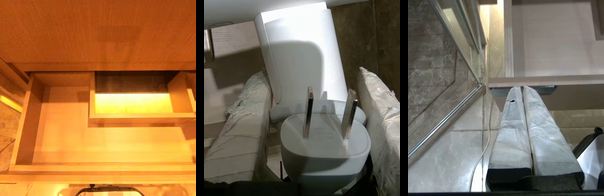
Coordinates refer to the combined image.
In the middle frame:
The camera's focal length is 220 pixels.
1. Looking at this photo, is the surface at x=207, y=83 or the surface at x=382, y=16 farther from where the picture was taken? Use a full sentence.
Checking the surface at x=207, y=83 against the surface at x=382, y=16, the farther from the camera turns out to be the surface at x=207, y=83.
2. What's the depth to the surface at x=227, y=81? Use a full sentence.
Seen from the camera, the surface at x=227, y=81 lies at a depth of 57.8 centimetres.
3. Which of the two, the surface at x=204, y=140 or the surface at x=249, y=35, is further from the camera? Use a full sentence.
In terms of distance to the camera, between the surface at x=204, y=140 and the surface at x=249, y=35 the larger belongs to the surface at x=249, y=35.
